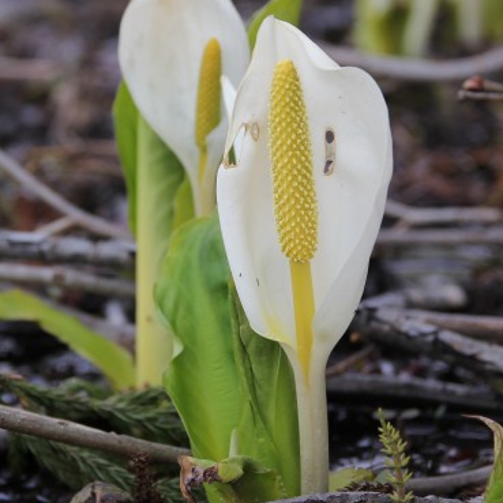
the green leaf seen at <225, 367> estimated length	13.1 centimetres
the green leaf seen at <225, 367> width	5.6 centimetres
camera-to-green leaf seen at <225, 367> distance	80.2 centimetres
